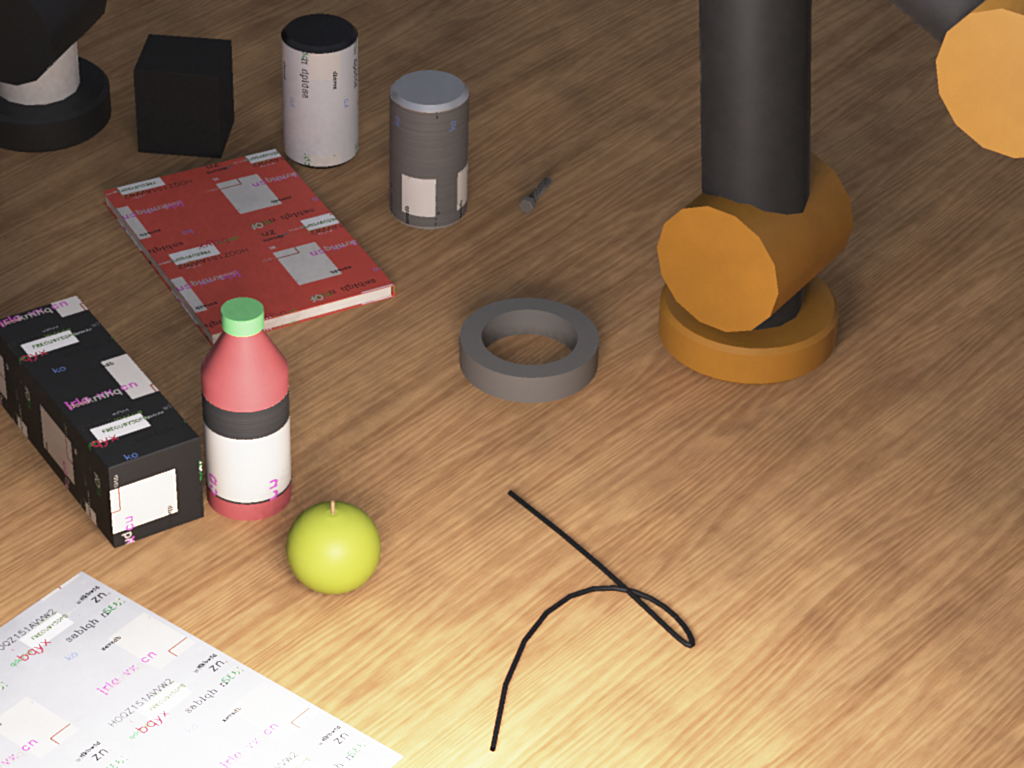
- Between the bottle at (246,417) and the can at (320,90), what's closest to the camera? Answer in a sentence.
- The bottle is nearer the lens.
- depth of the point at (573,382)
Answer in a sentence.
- The depth is 213 centimetres.
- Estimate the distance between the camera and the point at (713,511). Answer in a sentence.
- I'd say 202 centimetres.
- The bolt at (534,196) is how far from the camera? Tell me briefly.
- 235 centimetres from the camera.
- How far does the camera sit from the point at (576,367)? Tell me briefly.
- About 212 centimetres.
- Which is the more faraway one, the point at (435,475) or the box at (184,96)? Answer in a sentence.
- The more distant is the box at (184,96).
